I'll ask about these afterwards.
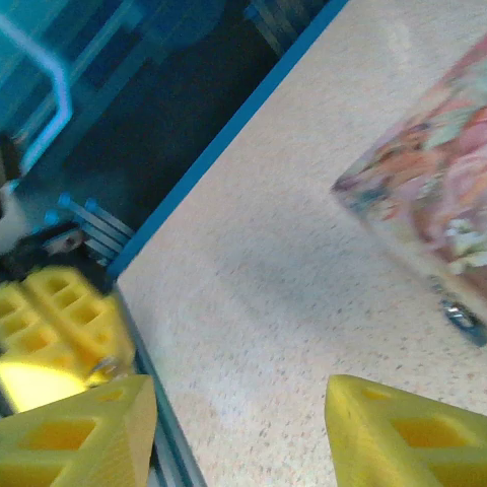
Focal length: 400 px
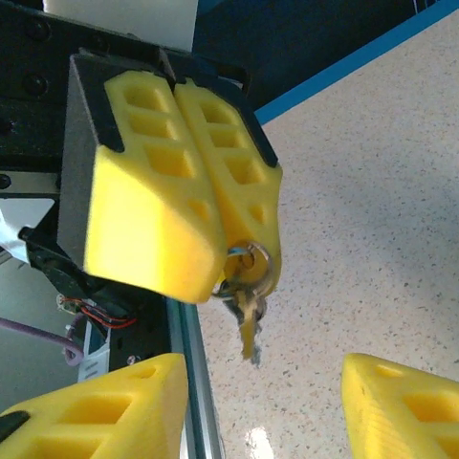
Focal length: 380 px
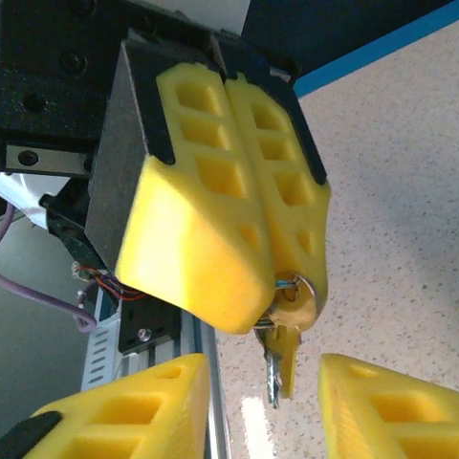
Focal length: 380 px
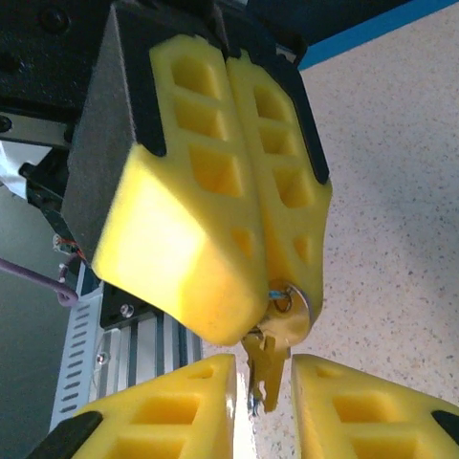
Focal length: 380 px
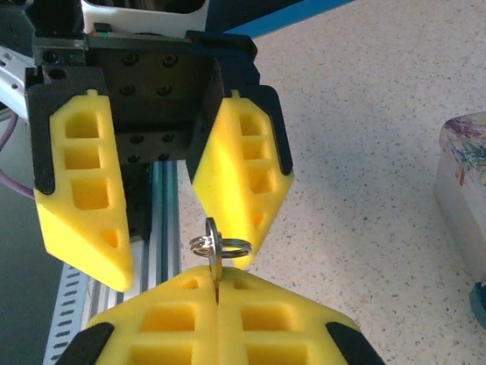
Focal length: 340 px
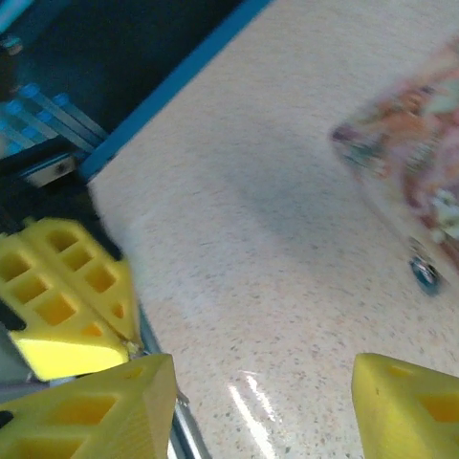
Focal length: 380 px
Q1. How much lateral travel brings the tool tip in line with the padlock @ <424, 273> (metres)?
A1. right by 0.112

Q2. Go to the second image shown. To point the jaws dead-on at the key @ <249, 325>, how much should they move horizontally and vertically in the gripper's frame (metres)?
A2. left by 0.003; up by 0.012

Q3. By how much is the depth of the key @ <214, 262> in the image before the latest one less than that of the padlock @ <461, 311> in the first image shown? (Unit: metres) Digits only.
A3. 0.151

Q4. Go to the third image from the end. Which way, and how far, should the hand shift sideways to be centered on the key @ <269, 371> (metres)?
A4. right by 0.001

